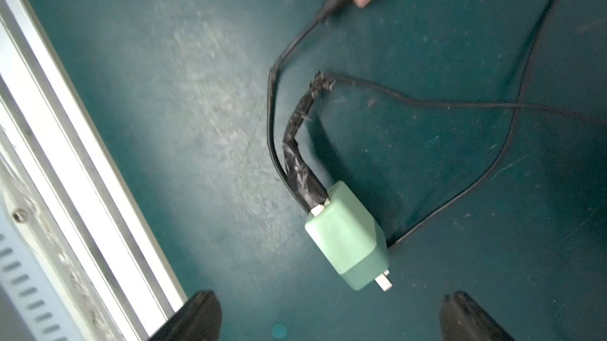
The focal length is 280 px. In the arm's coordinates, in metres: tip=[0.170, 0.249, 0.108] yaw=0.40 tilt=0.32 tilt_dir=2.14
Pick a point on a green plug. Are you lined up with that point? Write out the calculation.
Green plug: at (347, 235)
Spot straight below the gripper: (333, 228)
Offset right in the picture ≈ 0.008 m
Offset up in the picture ≈ -0.004 m
Picture right, in the arm's axes = (cos(yaw), sin(yaw)) = (cos(0.40), sin(0.40)) = (0.921, 0.389)
Picture up, in the arm's axes = (-sin(yaw), cos(yaw)) = (-0.389, 0.921)
Move = offset right × picture right + offset up × picture up = 0.008 × (0.921, 0.389) + (-0.004) × (-0.389, 0.921) = (0.009, -0.001) m
Goal = tip + move = (0.170, 0.249) + (0.009, -0.001) = (0.179, 0.248) m
Distance to move = √(0.009² + (-0.001)²) = 0.009 m
Lined up (within 0.02 m)? 0.009 < 0.02, so yes
